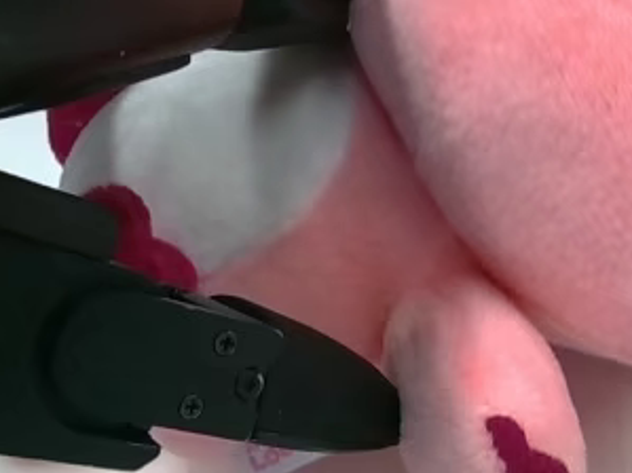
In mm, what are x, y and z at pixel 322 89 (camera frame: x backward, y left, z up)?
(-135, -1, 23)

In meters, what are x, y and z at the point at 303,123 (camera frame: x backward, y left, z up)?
(-0.134, 0.002, 0.018)

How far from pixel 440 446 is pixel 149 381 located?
0.048m

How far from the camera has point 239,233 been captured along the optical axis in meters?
0.130

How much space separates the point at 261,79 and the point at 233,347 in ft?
0.163

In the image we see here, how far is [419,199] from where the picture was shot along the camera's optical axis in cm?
13.9

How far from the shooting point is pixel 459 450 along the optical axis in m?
0.123

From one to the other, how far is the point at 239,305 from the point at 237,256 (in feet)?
0.054

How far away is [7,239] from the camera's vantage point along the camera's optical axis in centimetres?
9.1

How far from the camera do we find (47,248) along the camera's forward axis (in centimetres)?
9.4

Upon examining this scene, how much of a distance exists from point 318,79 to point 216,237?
0.030 meters

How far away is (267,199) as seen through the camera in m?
0.132

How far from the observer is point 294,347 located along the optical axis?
0.375 ft

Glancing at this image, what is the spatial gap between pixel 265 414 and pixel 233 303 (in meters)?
0.016

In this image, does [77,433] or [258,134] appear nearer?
[77,433]

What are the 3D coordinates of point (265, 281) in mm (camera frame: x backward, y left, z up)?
(-134, 8, -7)

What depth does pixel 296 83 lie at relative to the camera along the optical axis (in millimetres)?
135

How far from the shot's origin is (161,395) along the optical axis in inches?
4.00

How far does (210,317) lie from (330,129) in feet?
0.144
